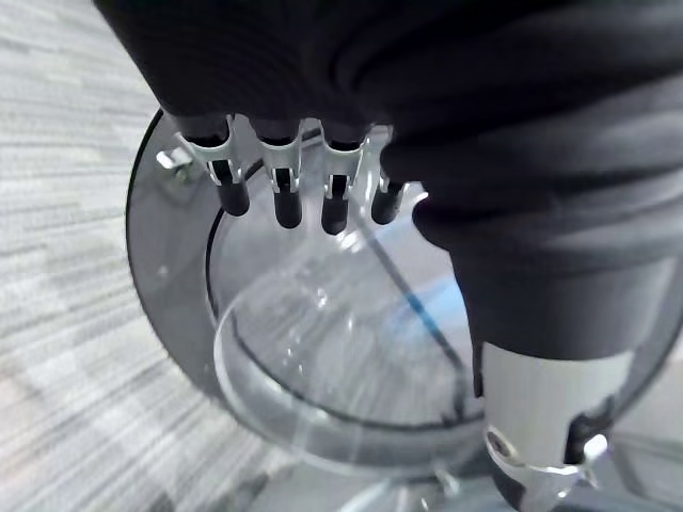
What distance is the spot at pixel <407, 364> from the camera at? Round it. 0.35 meters
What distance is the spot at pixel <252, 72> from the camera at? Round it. 0.06 meters
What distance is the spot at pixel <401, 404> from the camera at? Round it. 0.35 meters
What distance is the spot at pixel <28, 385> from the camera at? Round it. 0.40 meters
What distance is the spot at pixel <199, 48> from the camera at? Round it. 0.06 meters
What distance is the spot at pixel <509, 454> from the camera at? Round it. 0.12 meters
